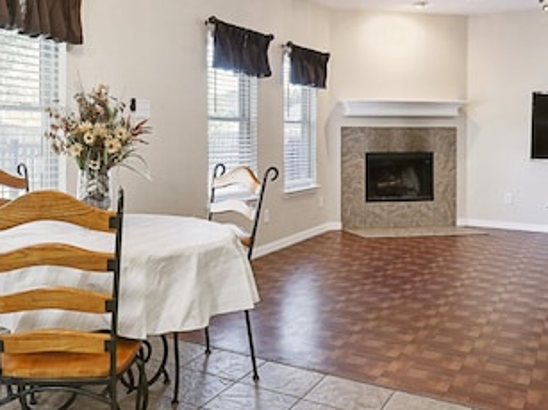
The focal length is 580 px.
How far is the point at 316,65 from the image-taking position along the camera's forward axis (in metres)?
6.58

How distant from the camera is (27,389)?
1.82m

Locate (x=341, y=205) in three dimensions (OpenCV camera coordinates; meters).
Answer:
(0.80, -0.02, 7.50)

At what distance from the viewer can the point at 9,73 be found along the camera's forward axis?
306cm

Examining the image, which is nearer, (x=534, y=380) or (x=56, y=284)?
(x=56, y=284)

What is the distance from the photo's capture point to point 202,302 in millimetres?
2180

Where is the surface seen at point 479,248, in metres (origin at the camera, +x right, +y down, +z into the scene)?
(2.07, 0.41, 6.55)

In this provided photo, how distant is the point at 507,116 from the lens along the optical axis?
25.6 feet

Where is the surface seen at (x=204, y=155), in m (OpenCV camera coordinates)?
(-0.59, -0.41, 4.76)

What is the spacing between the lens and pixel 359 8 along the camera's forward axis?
283 inches

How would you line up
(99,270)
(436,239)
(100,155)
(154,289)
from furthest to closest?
(436,239) > (100,155) > (154,289) > (99,270)

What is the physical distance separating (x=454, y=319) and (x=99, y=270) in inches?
116

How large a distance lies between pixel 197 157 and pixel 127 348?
280 centimetres

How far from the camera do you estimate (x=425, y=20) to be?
25.2 ft

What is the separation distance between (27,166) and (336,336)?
6.84 ft

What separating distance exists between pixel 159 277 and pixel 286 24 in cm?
460

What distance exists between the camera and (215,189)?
11.8ft

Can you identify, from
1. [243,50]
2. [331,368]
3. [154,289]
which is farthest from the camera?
[243,50]

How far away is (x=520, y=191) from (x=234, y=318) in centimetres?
520

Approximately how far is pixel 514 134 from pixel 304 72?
3081 millimetres

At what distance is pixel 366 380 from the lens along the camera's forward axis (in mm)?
3023
